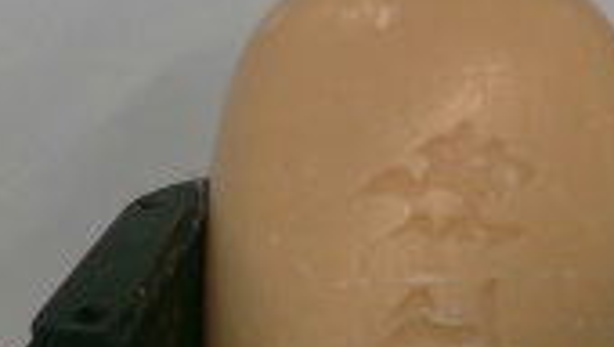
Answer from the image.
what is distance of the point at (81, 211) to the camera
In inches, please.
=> 6 inches, roughly.
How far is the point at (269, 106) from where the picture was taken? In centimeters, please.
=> Its depth is about 9 centimeters.
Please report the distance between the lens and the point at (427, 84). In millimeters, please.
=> Looks like 82 millimeters.
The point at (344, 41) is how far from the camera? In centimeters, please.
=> The point at (344, 41) sits about 9 centimeters away.
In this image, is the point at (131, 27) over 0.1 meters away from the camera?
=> Yes
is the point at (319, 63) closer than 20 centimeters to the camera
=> Yes
